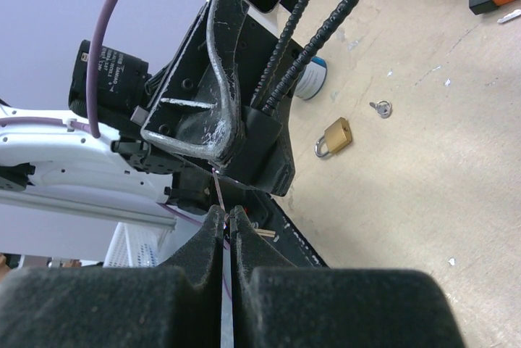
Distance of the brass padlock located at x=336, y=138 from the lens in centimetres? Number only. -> 39.3
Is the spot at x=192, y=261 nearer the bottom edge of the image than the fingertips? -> yes
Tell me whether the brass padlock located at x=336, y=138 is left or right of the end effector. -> right
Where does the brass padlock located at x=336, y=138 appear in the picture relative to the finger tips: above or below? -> above
